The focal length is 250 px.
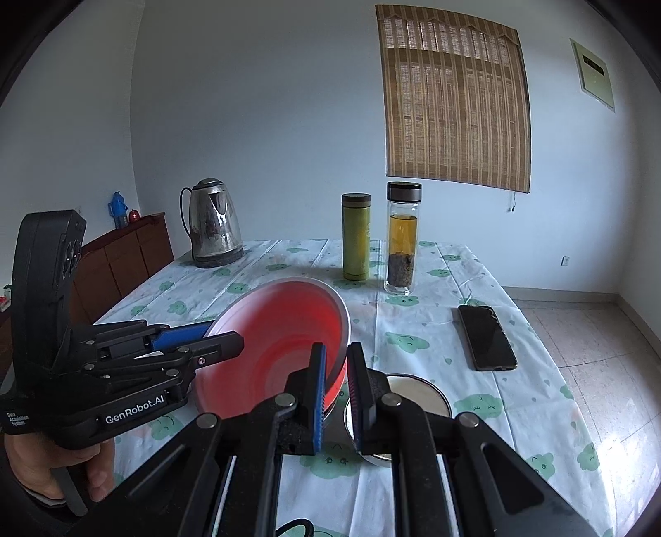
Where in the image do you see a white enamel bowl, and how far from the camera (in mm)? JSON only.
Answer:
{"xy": [417, 392], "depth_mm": 249}

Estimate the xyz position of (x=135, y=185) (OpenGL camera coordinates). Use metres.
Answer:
(-2.159, 1.087, -1.995)

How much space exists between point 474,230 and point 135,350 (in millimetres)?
2039

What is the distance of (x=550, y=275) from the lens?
166.9 cm

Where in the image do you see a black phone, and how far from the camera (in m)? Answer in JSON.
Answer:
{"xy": [488, 343], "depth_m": 0.342}

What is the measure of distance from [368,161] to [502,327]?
156.8 centimetres

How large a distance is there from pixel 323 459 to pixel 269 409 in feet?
0.66

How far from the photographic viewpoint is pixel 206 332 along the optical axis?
0.17m

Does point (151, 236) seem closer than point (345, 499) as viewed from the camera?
No

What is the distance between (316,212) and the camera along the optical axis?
6.120ft

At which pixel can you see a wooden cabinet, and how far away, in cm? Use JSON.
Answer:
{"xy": [124, 256], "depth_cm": 166.1}

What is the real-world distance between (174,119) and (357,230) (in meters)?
2.33

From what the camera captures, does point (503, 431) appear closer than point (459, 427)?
No

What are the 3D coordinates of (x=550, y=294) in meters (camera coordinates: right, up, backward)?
(2.037, -0.091, -1.722)

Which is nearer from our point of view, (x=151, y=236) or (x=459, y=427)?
(x=459, y=427)

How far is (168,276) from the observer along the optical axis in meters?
0.64

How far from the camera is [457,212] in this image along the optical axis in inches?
66.05

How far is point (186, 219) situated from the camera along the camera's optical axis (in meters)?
2.14

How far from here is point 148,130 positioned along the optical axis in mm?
1691

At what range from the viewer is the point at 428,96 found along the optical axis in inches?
52.98
